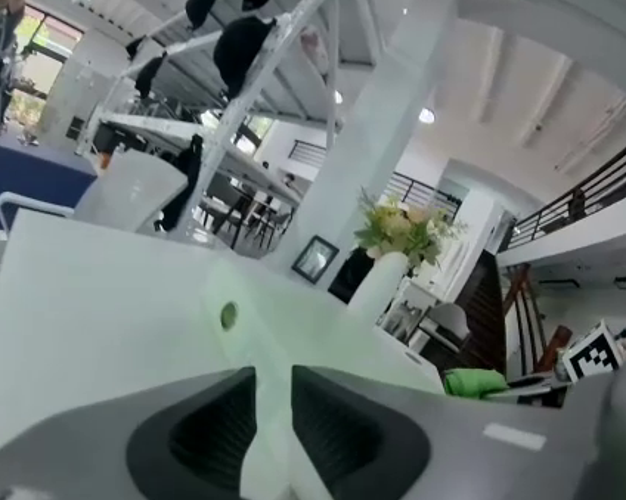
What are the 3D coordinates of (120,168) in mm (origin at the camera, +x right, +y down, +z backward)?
(-649, -295, -570)

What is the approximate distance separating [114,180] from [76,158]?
0.951 m

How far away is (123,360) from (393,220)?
1.577 ft

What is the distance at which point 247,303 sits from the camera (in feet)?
0.629

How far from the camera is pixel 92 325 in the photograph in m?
0.119

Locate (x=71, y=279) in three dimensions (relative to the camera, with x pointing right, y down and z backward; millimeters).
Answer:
(-230, 27, -138)

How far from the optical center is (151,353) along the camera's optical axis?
141 mm

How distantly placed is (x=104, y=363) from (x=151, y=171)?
611 millimetres

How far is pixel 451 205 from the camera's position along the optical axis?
5.672 meters

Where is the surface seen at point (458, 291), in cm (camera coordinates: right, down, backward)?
(165.5, 44.6, -234.9)

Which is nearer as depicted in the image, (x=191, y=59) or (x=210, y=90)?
(x=191, y=59)

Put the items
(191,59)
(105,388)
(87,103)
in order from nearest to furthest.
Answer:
(105,388) → (191,59) → (87,103)

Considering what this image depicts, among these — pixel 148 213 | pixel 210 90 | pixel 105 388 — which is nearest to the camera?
pixel 105 388

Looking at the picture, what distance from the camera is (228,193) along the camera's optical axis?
1496 mm

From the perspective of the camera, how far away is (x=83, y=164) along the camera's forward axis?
33.00 inches

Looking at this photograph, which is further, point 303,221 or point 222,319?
point 303,221

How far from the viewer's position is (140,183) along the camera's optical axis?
503mm

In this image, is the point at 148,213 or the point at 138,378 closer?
the point at 138,378

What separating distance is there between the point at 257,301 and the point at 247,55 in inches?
25.33

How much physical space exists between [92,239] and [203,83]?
4.675 feet

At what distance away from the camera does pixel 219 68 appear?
459 mm

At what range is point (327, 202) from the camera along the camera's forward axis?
0.860 m

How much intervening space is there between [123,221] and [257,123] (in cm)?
695.1
